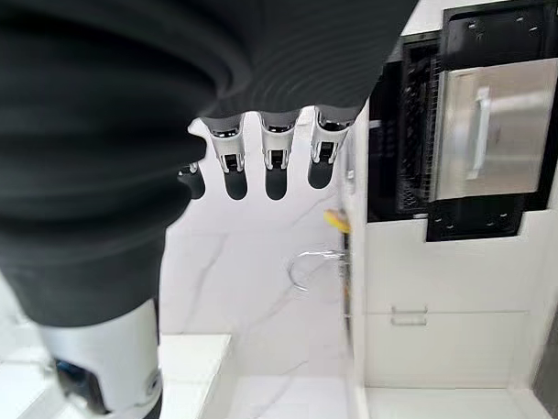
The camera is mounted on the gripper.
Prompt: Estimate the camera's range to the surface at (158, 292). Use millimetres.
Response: 65 millimetres.

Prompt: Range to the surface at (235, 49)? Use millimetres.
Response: 67 millimetres.

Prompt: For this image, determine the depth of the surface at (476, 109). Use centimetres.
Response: 70.8 centimetres.

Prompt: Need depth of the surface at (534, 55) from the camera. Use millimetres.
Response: 664 millimetres.

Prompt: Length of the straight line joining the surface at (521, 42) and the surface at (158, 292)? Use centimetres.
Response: 89.2 centimetres.

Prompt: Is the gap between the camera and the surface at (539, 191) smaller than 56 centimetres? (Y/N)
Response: N.

